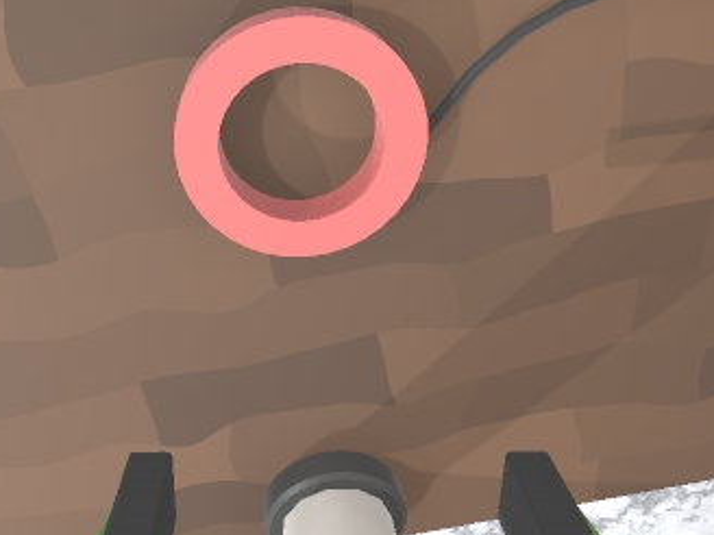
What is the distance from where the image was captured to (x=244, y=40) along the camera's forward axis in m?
0.269

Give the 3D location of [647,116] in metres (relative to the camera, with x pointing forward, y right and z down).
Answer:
(0.345, 0.143, -0.076)

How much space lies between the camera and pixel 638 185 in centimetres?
36.5

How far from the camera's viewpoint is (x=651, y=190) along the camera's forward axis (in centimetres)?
36.8

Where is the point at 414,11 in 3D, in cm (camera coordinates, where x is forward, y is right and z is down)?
(29.9, 2.6, -11.6)

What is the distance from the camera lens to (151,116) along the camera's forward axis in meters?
0.303

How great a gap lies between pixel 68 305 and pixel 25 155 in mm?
86

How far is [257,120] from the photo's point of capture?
312 millimetres

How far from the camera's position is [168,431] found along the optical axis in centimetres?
40.1

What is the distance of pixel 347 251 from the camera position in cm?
35.7

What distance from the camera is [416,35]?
30.5 cm

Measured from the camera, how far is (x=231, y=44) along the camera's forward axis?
0.883ft

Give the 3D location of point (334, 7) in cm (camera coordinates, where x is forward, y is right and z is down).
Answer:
(29.2, -1.0, -11.6)
